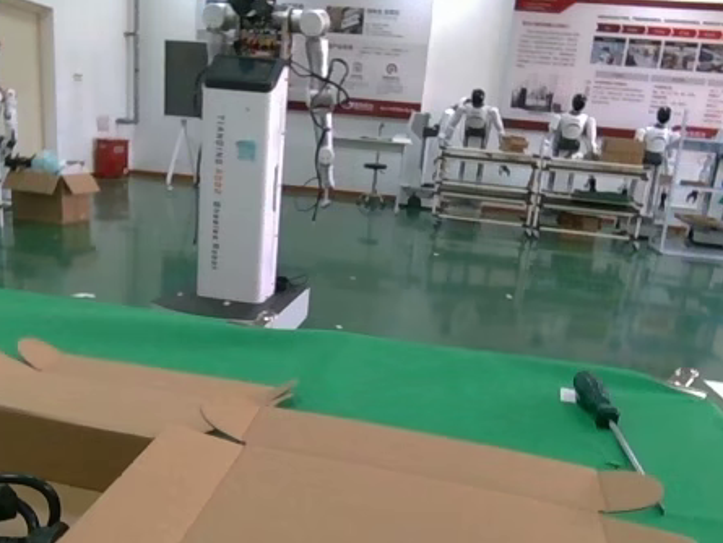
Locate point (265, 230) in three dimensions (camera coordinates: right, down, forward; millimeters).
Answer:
(-378, -160, 2524)

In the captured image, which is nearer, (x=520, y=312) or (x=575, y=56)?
(x=520, y=312)

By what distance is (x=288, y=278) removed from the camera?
295.8 centimetres

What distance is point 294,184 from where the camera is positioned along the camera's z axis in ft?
21.169

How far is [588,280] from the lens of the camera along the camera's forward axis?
4.666 m

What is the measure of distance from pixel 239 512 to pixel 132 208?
576.0 centimetres

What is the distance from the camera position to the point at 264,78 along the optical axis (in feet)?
7.878

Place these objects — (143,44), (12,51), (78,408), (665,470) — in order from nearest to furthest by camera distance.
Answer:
(78,408) → (665,470) → (12,51) → (143,44)

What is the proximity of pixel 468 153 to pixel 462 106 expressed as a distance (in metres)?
0.482

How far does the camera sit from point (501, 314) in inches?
147.44

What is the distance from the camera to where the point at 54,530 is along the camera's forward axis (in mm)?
352

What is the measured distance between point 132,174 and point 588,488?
726.7cm

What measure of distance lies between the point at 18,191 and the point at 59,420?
208.80 inches

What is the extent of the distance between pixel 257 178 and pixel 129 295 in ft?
4.822

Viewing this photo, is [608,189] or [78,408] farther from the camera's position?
[608,189]

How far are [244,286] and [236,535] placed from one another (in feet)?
7.368

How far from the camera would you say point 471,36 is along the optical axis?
249.77 inches

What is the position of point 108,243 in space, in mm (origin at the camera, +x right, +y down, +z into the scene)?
(-1833, -203, 4580)

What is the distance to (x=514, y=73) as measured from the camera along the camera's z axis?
6343mm

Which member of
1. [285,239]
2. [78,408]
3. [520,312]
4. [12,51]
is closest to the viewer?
[78,408]

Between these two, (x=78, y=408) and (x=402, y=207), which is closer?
(x=78, y=408)

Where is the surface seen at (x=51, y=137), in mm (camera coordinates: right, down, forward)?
(-3017, -1300, 6195)

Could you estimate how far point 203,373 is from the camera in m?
0.688
